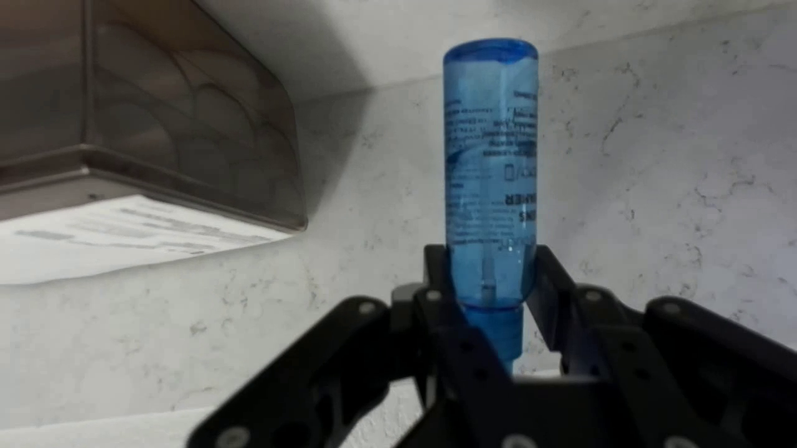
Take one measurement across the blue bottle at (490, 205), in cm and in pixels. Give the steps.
Physical size ≈ 3.0 cm
Endpoints: (445, 205), (536, 205)
Size in the image = 536 - 445 = 91 px
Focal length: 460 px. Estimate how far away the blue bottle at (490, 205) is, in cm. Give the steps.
Distance = focal length × physical size / size in the image = 460 × 3.0 / 91 = 15.2 cm
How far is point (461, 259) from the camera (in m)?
0.152
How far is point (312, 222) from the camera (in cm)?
24.4
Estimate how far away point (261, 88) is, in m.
0.202
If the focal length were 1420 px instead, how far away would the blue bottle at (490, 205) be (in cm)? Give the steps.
Distance = focal length × physical size / size in the image = 1420 × 3.0 / 91 = 46.8 cm
